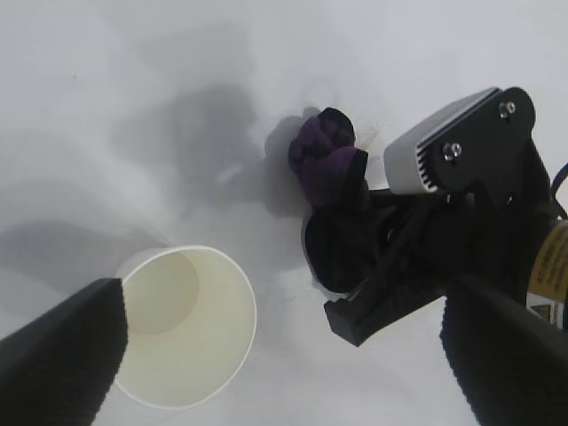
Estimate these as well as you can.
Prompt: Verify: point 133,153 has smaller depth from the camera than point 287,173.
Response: yes

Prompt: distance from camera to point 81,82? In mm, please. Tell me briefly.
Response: Approximately 275 mm.

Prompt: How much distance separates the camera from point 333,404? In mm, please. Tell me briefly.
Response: Looks like 356 mm.

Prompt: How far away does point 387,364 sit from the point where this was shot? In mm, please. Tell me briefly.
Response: Depth: 374 mm.

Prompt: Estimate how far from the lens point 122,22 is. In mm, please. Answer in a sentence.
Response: The depth is 284 mm.

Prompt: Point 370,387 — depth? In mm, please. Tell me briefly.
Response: Close to 369 mm.

